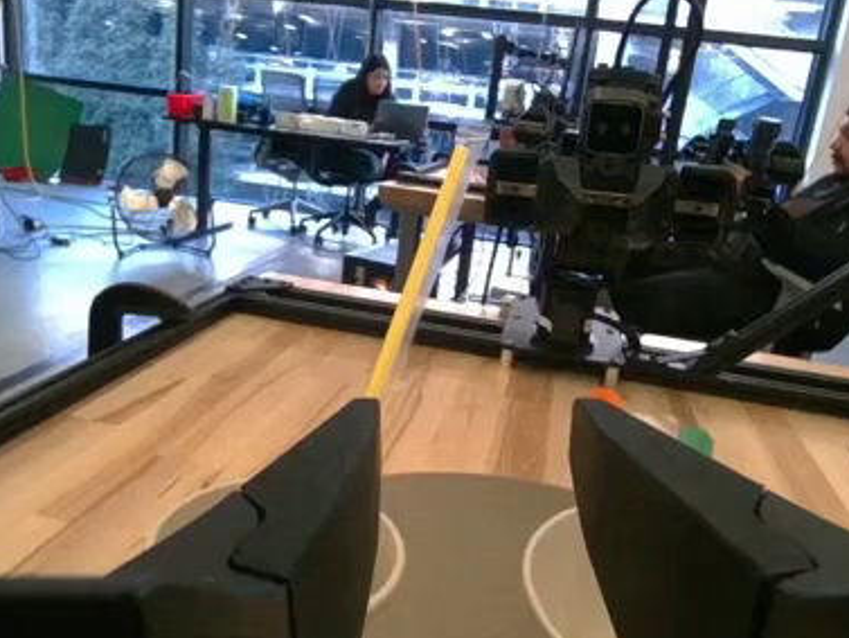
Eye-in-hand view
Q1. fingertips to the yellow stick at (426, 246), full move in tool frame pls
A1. Left by 0.006 m; down by 0.026 m; forward by 0.207 m

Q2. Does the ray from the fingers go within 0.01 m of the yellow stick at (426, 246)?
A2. Nope

